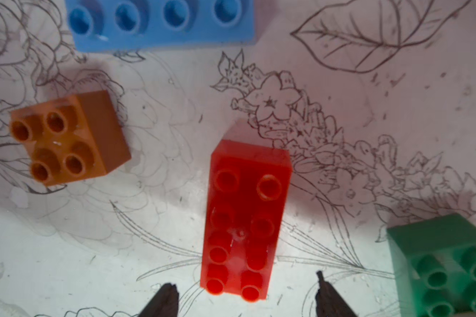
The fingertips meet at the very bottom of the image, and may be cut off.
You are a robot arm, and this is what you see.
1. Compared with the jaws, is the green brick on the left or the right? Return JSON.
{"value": "right"}
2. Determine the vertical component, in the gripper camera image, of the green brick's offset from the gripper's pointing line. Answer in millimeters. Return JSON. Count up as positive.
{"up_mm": 14}
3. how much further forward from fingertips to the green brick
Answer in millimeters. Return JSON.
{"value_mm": 9}
